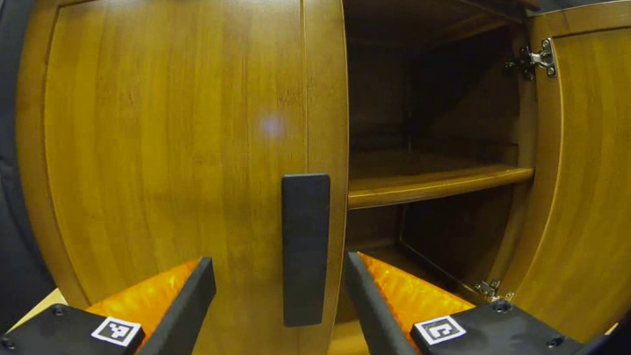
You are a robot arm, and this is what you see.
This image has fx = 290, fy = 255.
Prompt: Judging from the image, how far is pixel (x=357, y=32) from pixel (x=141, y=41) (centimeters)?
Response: ~37.6 centimeters.

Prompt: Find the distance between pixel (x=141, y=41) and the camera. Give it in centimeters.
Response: ~14.6 centimeters.

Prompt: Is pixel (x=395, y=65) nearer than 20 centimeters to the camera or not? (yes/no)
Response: No.

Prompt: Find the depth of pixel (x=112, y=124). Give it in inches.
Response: ~6.1 inches.

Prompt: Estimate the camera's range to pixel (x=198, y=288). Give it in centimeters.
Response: ~12.4 centimeters.

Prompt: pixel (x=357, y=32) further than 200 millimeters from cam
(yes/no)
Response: Yes.

